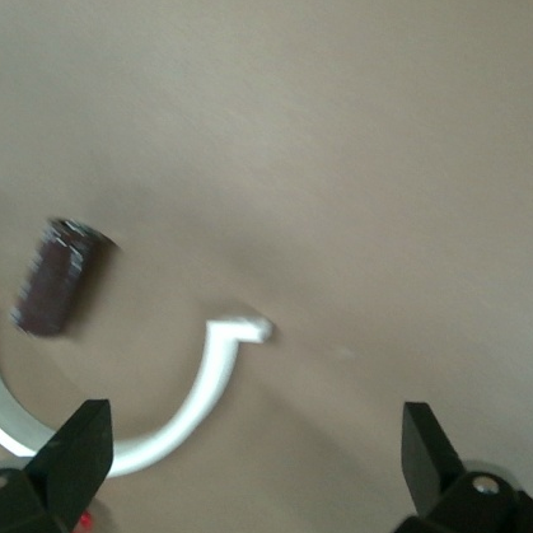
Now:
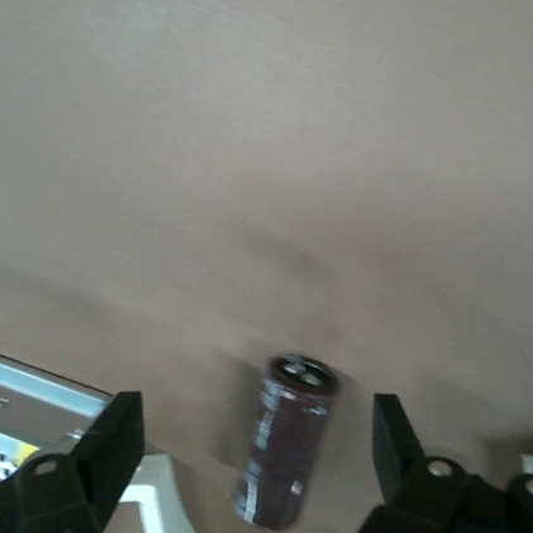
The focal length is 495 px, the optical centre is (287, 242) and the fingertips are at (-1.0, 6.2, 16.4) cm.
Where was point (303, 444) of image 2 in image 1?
[65, 273]
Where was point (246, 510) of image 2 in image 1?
[13, 316]
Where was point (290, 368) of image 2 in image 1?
[71, 225]
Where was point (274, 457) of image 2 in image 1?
[42, 279]
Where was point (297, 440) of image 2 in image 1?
[62, 271]
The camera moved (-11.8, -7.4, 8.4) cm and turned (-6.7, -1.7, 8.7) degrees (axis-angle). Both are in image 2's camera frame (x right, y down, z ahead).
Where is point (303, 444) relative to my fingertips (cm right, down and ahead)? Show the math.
In image 1: (65, 273)
Lens distortion: small
Corrected for the turn = (65, 273) rotated by (6.7, 1.7, -8.7) degrees = (86, 247)
Shift in x = 86 - 303 = -217 px
Pixels from centre = 86 - 287 = -201 px
Depth = (focal length * move right - pixels from centre * move ahead) / shift = (495 * (-11.8) - (-201) * 8.4) / (-217) = (-5841 - (-1688.4)) / (-217) = -4152.6 / (-217) = 19.1 cm
Right of the camera = (x - centre x) * depth / focal length = (303 - 287) * 19.1 / 495 = 0.6 cm
Down from the camera = (y - centre y) * depth / focal length = (444 - 242) * 19.1 / 495 = 7.8 cm
Offset = (right, down, depth) - fingertips = (0.6, 7.8, 19.1) - (-1.0, 6.2, 16.4) = (1.6, 1.6, 2.7) cm
Is that point where the fingertips would close? no
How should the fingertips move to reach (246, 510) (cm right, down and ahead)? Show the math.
In image 1: (13, 316)
Lens distortion: small
Corrected for the turn = (13, 316) rotated by (6.7, 1.7, -8.7) degrees = (45, 295)
Shift in y = 295 - 510 = -215 px
Pixels from centre = 295 - 242 = 53 px
Depth = (focal length * move down - pixels from centre * move ahead) / shift = (495 * (-7.4) - 53 * 8.4) / (-215) = (-3663 - 445.2) / (-215) = -4108.2 / (-215) = 19.1 cm
Right of the camera ~ -1.6 cm
Down from the camera ~ 10.5 cm
Offset = (right, down, depth) - fingertips = (-1.6, 10.5, 19.1) - (-1.0, 6.2, 16.4) = (-0.6, 4.3, 2.7) cm
Is that point where the fingertips would close? no
